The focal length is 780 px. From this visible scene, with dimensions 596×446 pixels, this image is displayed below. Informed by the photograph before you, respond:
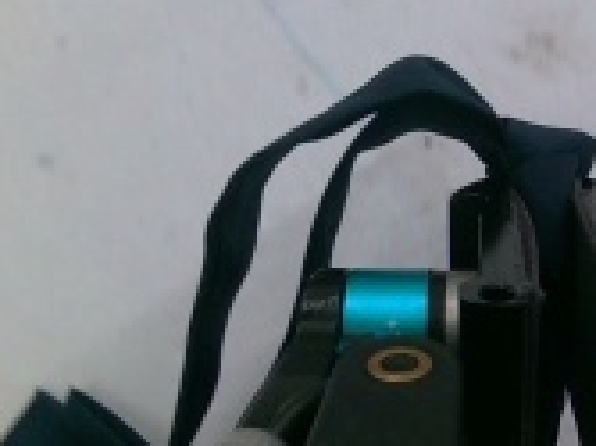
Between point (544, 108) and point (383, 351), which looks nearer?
point (383, 351)

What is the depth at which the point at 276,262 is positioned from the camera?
0.17 m

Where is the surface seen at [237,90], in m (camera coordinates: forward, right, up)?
(0.182, -0.013, 0.030)

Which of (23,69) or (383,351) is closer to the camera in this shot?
(383,351)

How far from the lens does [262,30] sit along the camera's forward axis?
18.7cm

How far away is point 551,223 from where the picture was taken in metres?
0.11

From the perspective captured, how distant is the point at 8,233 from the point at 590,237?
5.30 inches

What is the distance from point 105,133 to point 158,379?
59 millimetres

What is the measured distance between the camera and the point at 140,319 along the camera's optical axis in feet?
0.55

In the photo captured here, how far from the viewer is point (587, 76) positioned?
16.2 cm

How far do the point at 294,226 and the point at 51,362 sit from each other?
0.06 meters

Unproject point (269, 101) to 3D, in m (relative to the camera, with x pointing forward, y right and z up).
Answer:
(0.179, -0.006, 0.027)

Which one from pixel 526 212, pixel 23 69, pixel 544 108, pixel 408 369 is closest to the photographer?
pixel 408 369

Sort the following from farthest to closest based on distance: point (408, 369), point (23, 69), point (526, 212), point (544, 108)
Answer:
point (23, 69)
point (544, 108)
point (526, 212)
point (408, 369)

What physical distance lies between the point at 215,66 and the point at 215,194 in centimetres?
3.3

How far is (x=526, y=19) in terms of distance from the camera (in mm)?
171

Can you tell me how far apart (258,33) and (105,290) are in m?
0.07

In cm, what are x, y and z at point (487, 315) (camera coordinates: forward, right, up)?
(7.9, 2.0, -1.0)

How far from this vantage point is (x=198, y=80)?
18.6 centimetres

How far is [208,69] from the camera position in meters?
0.19

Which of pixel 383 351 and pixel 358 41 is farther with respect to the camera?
pixel 358 41

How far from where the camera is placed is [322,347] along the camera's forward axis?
3.26 inches

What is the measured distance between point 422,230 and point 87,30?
0.319ft
